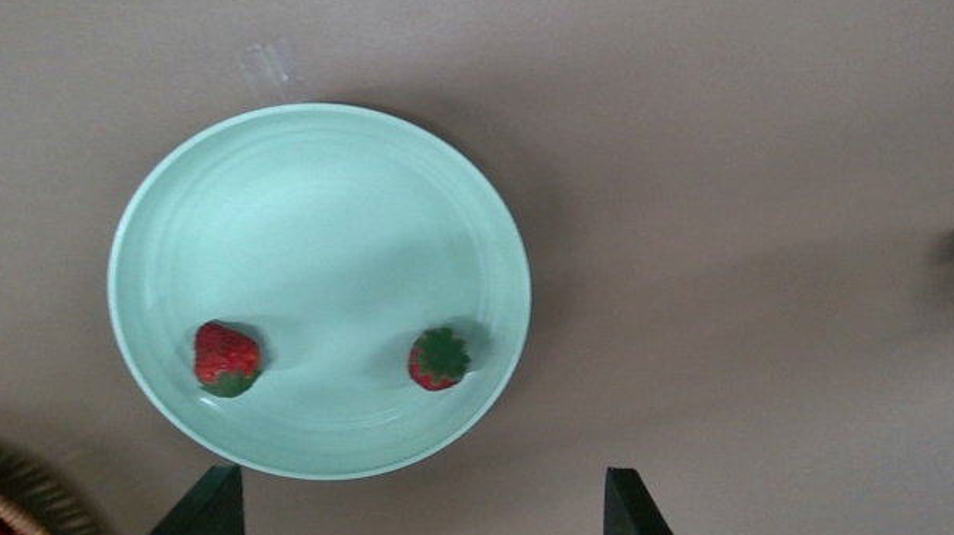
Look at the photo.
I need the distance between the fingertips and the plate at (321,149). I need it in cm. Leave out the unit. 17.3
